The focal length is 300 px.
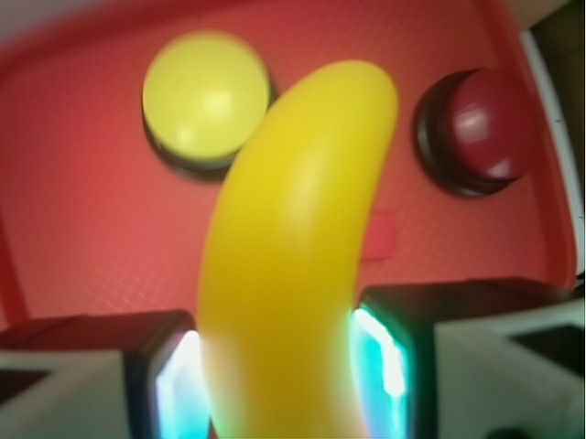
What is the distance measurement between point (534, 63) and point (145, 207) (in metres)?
0.343

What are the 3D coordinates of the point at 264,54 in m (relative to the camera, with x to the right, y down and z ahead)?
(-0.010, -0.120, 0.210)

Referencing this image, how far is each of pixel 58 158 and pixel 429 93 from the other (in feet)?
0.866

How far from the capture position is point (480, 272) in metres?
0.220

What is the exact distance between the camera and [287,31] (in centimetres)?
21.2

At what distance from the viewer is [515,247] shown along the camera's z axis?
22.3cm

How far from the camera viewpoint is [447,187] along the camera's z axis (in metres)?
0.215

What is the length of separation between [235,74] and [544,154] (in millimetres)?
238

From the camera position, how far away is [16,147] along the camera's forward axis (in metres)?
0.198

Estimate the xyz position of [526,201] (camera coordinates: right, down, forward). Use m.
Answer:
(0.196, -0.018, 0.225)

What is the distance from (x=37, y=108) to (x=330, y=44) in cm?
21.4

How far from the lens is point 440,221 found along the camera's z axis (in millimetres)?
218

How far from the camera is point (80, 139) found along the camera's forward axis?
0.201 m

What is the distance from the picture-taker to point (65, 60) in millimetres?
201

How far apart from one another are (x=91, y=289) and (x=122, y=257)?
31 mm

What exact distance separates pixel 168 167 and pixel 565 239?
306mm

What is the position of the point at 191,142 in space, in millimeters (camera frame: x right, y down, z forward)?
(-51, -48, 178)

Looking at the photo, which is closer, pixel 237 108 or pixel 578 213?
pixel 237 108

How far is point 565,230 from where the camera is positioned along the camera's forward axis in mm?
216
